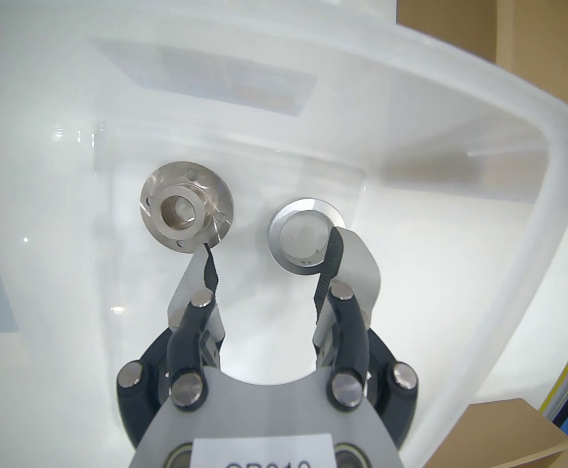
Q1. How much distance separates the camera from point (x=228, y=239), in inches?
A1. 5.9 in

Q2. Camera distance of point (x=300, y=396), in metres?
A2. 0.055 m

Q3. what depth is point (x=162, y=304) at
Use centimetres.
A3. 16.0 cm

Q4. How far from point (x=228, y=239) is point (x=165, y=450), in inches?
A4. 4.5 in

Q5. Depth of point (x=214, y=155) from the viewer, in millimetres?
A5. 135 mm

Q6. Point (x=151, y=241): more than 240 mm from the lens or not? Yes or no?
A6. No

